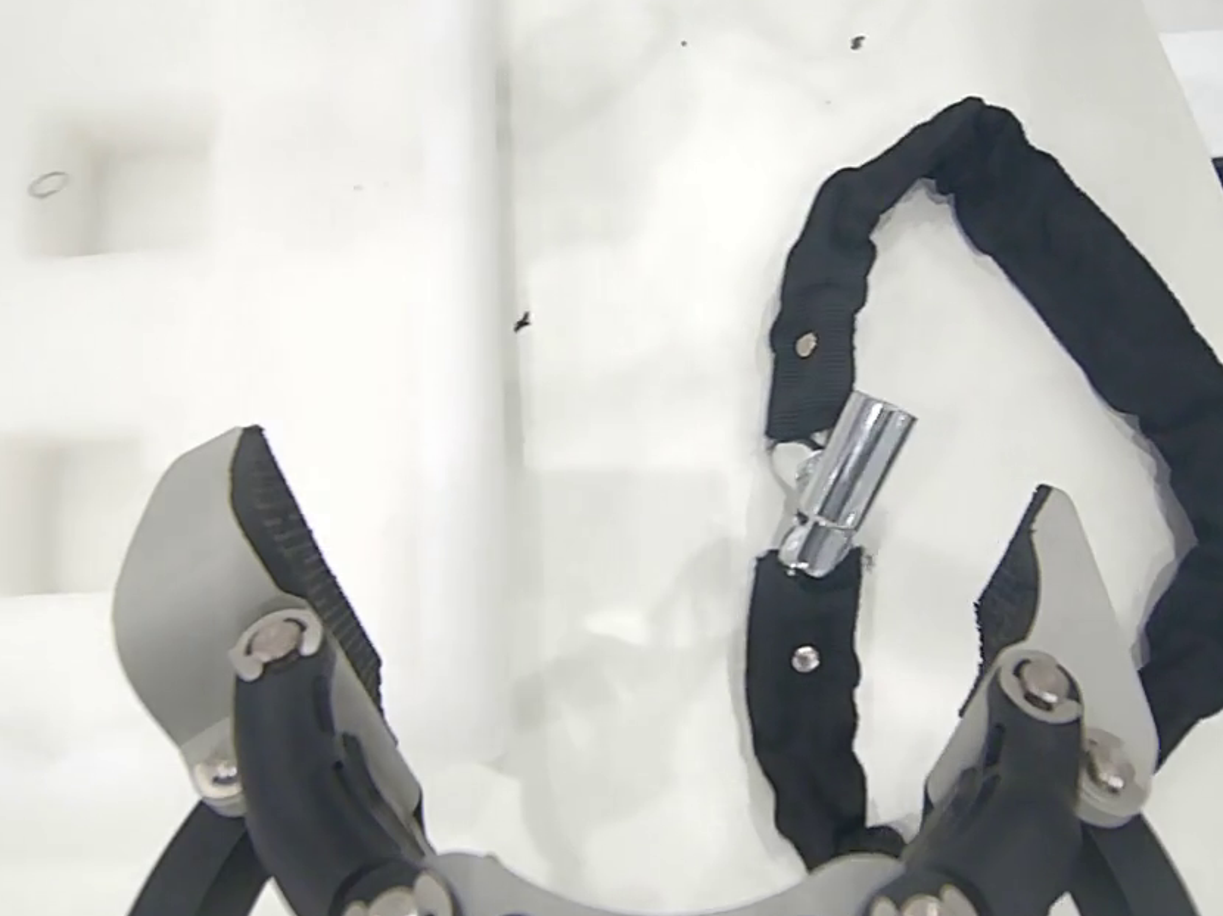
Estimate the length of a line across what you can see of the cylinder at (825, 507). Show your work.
Real size: about 4.9 cm
Edges: (795, 570), (879, 400)
Size in pixels = sqrt((879 - 795)^2 + (570 - 400)^2) = 190 px
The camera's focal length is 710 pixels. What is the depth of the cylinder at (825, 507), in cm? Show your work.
Distance from the camera = focal length * real size / size in pixels = 710 * 4.9 / 190 = 18.3 cm
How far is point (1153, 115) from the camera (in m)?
0.256
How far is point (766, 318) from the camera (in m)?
0.226
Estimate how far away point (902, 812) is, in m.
0.195
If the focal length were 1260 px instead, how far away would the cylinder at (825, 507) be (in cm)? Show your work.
Distance from the camera = focal length * real size / size in pixels = 1260 * 4.9 / 190 = 32.5 cm
